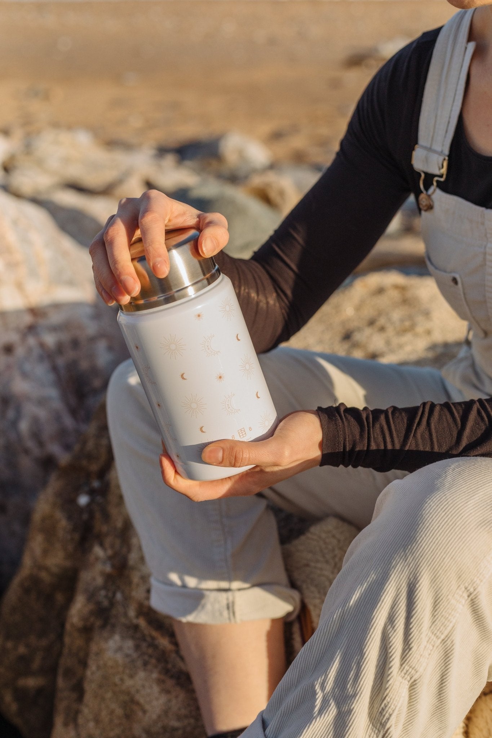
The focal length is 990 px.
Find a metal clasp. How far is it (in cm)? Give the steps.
Position in the image: (423, 173)
Edges: (426, 146), (433, 194)
Size in pixels = √((433 - 426)² + (194 - 146)²) = 49 px
True size ≈ 4.1 cm
Depth = focal length · true size / size in pixels = 990 · 4.1 / 49 = 82.8 cm
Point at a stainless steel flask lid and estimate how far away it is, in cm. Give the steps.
Position in the image: (178, 274)
Edges: (119, 305), (199, 254)
Size in pixels = √((199 - 119)² + (305 - 254)²) = 95 px
True size ≈ 6.9 cm
Depth = focal length · true size / size in pixels = 990 · 6.9 / 95 = 71.9 cm
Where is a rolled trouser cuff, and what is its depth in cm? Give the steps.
Position in the image: (224, 603)
Edges: (150, 601), (299, 604)
Size in pixels = √((299 - 150)² + (604 - 601)²) = 149 px
True size ≈ 13.0 cm
Depth = focal length · true size / size in pixels = 990 · 13.0 / 149 = 86.4 cm
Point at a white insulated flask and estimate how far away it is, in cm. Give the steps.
Position in the image: (195, 357)
Edges: (167, 235), (226, 474)
Size in pixels = √((226 - 167)² + (474 - 235)²) = 246 px
True size ≈ 18.0 cm
Depth = focal length · true size / size in pixels = 990 · 18.0 / 246 = 72.4 cm
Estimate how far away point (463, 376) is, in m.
0.916
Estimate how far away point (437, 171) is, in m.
0.845
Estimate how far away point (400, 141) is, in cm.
87.5
